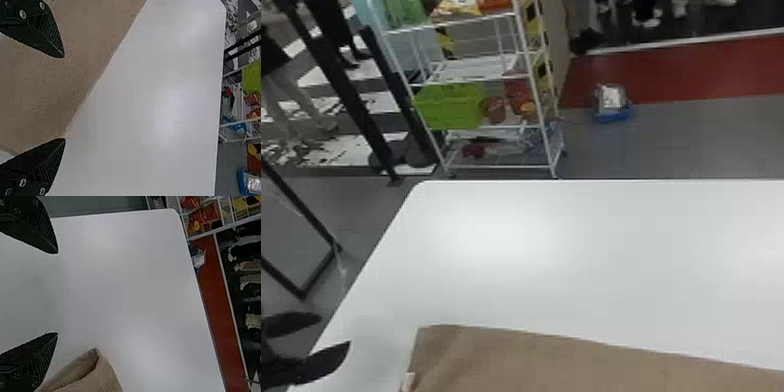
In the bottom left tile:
Between the surface at (x=5, y=267) and the towel at (x=104, y=376), the one more in the foreground is the surface at (x=5, y=267).
Between the surface at (x=162, y=227) and the surface at (x=144, y=360), the one more in the foreground is the surface at (x=144, y=360).
Between the surface at (x=180, y=298) and the surface at (x=87, y=276), the one more in the foreground is the surface at (x=87, y=276).
Between the surface at (x=204, y=328) and the surface at (x=74, y=321), the one more in the foreground is the surface at (x=74, y=321).
The direct distance between the surface at (x=5, y=267) and the surface at (x=144, y=360) works out to 299 millimeters.
The Euclidean distance from the surface at (x=87, y=276) to the surface at (x=162, y=227) measures 260 millimeters.
